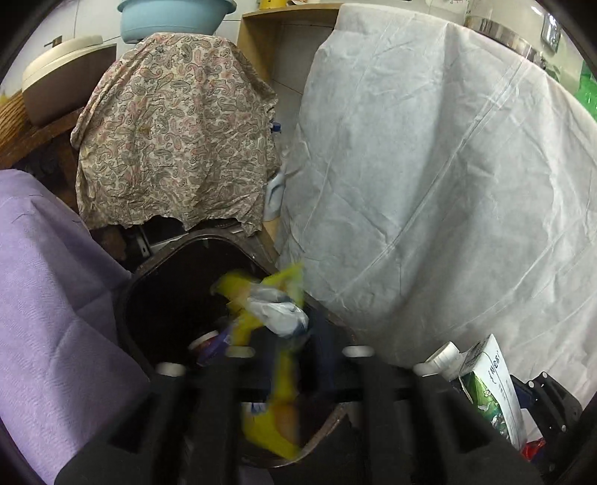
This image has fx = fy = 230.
Prompt: Which one is closer up, the dark trash bin at (127, 299) or the yellow snack wrapper at (276, 310)? Reply in plain English.
Response: That would be the yellow snack wrapper.

Prompt: The point at (220, 236) is how far from the camera, in centimeters? Reply in plain English.
Response: That's 31.1 cm.

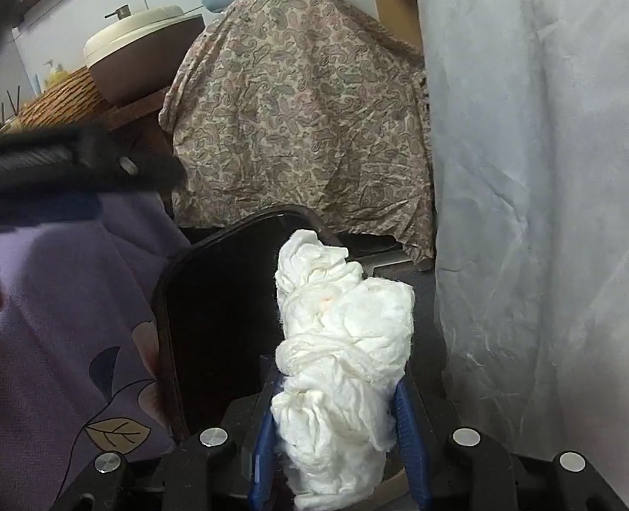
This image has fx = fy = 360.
Prompt: Which one is closer up, the point at (384, 12) or the crumpled white tissue at (344, 362)? Reply in plain English.
Response: That would be the crumpled white tissue at (344, 362).

Prompt: The point at (411, 22) is how far from the camera, in centimeters? Reply in plain English.
Response: That's 91.3 cm.

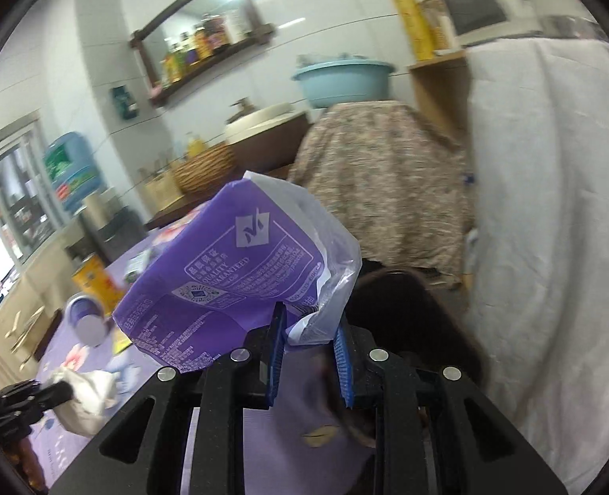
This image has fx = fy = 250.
Prompt: Which one is closer up, the point at (369, 75) or the point at (331, 335)? Reply in plain English.
Response: That would be the point at (331, 335).

Prompt: The purple wrapper at (229, 269) is how far from the camera, in centimeters? Reply in plain English.
Response: That's 9.3 cm.

